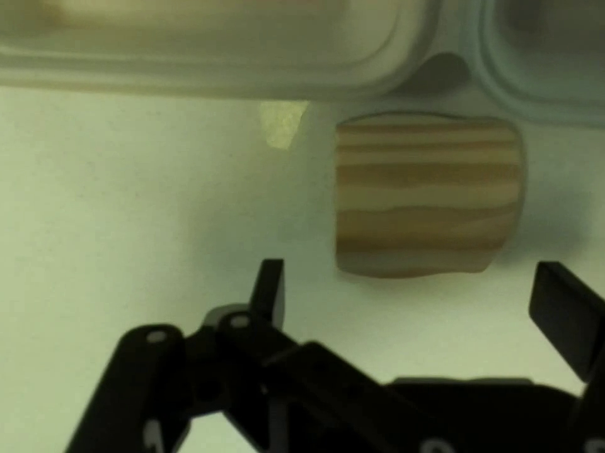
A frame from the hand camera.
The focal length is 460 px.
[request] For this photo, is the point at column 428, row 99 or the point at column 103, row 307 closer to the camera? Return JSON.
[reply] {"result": "point at column 428, row 99"}
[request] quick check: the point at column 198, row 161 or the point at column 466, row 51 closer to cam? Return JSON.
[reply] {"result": "point at column 466, row 51"}
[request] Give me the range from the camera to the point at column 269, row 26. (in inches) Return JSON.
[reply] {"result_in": 6.0}
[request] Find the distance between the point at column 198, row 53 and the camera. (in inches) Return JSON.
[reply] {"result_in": 5.5}
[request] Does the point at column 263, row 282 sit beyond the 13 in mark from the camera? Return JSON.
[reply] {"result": false}
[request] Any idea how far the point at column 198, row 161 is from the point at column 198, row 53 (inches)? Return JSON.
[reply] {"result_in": 1.7}
